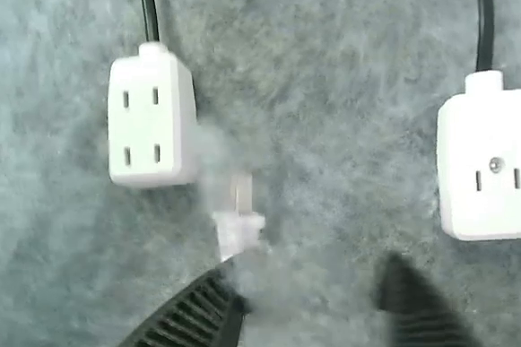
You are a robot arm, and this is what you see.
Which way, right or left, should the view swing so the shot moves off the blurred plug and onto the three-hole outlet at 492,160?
right
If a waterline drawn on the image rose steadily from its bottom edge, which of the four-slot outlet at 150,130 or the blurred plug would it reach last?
the four-slot outlet
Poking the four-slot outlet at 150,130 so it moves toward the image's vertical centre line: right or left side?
left
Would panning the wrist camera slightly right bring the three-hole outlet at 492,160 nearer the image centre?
yes
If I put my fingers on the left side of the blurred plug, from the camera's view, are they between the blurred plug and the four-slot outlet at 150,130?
yes
